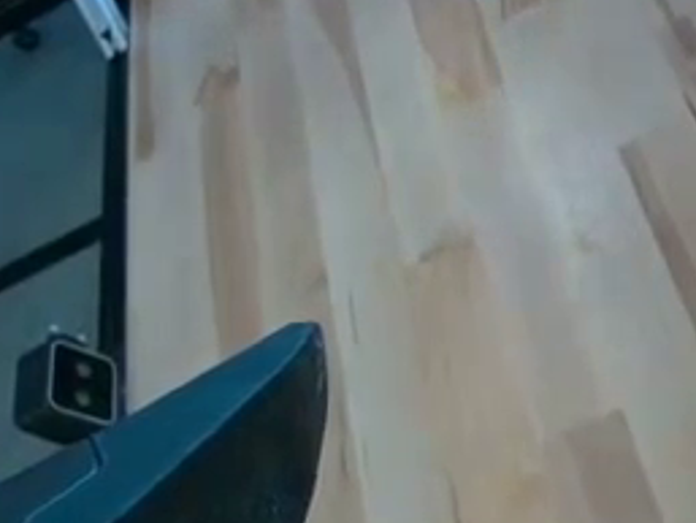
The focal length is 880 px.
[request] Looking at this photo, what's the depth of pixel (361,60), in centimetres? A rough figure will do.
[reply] 57
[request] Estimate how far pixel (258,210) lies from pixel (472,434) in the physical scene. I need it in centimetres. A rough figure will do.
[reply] 21
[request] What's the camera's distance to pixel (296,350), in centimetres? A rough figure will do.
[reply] 10
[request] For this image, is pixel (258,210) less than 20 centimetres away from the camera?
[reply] No.
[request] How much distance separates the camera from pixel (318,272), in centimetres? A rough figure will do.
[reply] 51
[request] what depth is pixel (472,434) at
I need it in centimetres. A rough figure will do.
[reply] 41
